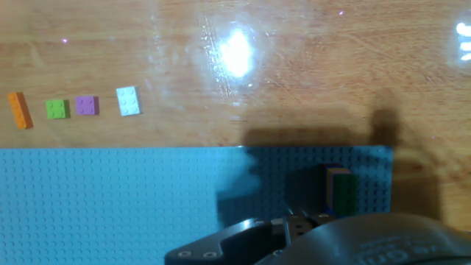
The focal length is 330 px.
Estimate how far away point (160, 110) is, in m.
0.302
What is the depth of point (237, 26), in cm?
29.3
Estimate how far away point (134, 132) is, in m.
0.304
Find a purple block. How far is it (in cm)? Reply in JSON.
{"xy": [85, 101], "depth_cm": 29.2}
